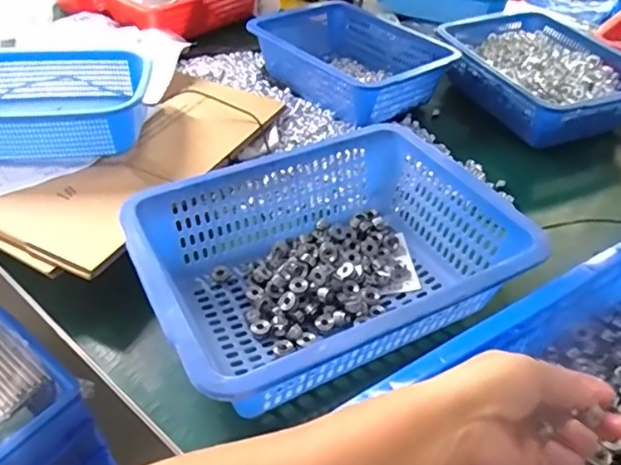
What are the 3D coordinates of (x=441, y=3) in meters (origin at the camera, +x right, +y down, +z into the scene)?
(0.273, -0.477, 1.132)

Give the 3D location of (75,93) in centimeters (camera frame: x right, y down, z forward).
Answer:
(-34.3, -20.3, 78.2)

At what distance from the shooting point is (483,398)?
1.086ft

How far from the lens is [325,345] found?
1.394ft

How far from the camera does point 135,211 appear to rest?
21.54 inches

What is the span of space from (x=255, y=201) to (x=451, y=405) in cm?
36.4

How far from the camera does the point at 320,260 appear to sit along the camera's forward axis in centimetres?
60.8

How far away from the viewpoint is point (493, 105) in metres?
0.89

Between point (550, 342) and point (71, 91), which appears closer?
point (550, 342)

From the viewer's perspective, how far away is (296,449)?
33.0 centimetres

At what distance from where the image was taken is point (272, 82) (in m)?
0.94

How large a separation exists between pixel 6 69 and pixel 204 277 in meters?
0.45

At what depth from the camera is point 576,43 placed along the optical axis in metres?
0.94

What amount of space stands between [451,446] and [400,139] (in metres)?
0.42

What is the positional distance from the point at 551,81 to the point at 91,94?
703mm

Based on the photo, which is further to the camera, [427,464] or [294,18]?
[294,18]

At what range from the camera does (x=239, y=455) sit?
33.2 centimetres

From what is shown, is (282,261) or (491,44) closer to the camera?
(282,261)

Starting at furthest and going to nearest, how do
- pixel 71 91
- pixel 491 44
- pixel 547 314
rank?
pixel 491 44 > pixel 71 91 > pixel 547 314

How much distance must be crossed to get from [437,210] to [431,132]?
26.6 cm

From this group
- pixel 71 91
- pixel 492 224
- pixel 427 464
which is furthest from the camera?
pixel 71 91

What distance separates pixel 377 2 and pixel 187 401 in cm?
92.2

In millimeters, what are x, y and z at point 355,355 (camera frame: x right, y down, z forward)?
(42, 115, 506)
